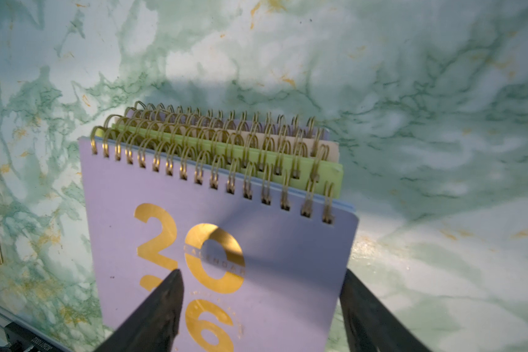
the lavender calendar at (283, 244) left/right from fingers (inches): right 0.5
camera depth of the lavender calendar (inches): 3.4
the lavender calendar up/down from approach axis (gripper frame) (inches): up 0.8
